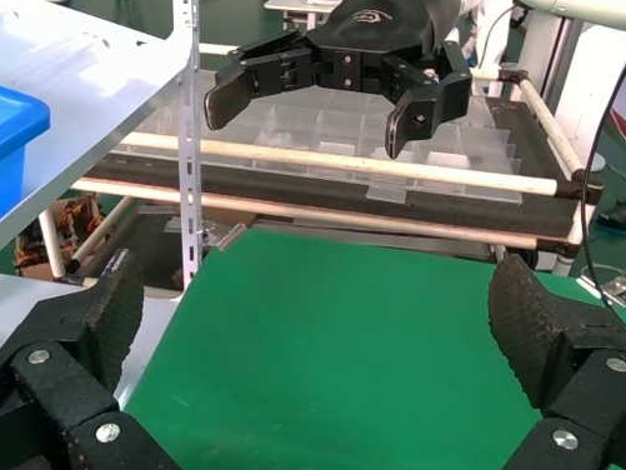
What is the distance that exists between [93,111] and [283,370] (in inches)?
12.78

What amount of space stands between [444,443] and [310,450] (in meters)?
0.132

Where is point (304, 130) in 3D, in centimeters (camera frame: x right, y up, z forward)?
(-1.9, 21.1, 110.1)

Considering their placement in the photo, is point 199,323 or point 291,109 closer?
point 199,323

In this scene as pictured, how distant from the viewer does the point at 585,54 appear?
1541mm

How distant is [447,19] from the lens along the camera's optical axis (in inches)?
15.28

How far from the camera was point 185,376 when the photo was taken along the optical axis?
57.0cm

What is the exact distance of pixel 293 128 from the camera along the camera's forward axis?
1.106 m

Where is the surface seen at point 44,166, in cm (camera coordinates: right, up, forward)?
(-19.5, 4.9, 38.4)

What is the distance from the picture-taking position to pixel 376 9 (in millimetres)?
354

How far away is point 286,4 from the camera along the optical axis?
3.152m

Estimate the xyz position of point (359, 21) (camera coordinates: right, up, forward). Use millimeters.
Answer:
(29, 135, 346)

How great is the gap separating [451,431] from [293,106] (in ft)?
2.736

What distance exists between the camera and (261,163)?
104.3 cm

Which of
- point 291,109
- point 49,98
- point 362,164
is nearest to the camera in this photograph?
point 49,98

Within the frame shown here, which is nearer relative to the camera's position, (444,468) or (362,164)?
(444,468)

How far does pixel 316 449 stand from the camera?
1.682 ft

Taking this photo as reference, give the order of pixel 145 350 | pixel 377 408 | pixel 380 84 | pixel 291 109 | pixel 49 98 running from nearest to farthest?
pixel 380 84 < pixel 49 98 < pixel 377 408 < pixel 145 350 < pixel 291 109

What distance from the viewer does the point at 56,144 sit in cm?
41.4

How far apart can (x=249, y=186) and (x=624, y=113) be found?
2.907 metres

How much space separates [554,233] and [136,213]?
112.3 cm

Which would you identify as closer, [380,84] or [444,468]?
[380,84]

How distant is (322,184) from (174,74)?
1.565 ft
